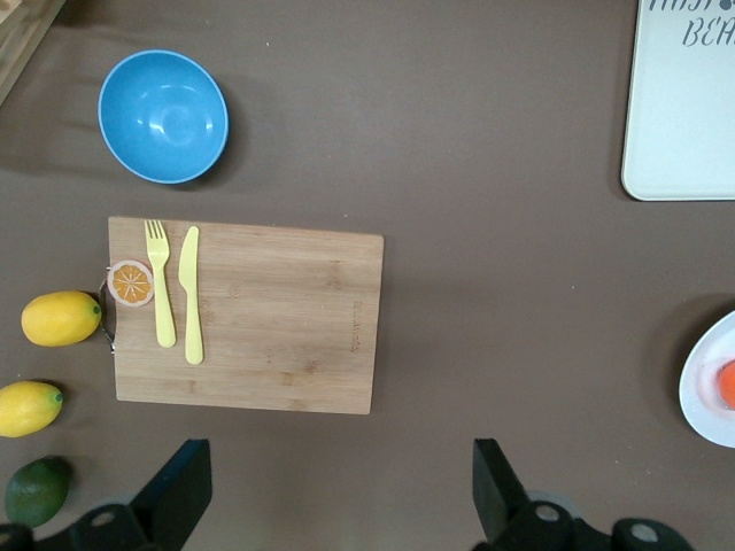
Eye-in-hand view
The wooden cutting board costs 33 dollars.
Prompt: I want the one farther from the camera, the plate located at column 708, row 386 or the point at column 179, row 484. Answer in a sentence.
Response: I'd go with the plate located at column 708, row 386.

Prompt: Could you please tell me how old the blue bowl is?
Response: Sorry, I can't tell its age.

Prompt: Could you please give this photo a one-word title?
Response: Tabletop

Prompt: Please give distance of the point at column 32, row 379 from the plate located at column 708, row 386. No need to be exact. Answer in a sentence.
Response: I get 91cm.

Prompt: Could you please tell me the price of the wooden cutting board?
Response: The wooden cutting board costs 33 dollars.

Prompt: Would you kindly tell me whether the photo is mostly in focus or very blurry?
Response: The photo is mostly in focus.

Prompt: From the camera, how far is the point at column 424, row 121? No need to be exact. Answer in a sentence.
Response: That's 53cm.

Prompt: Is the point at column 488, row 530 more than 7.9cm from where the picture was taken? Yes or no?
Response: yes

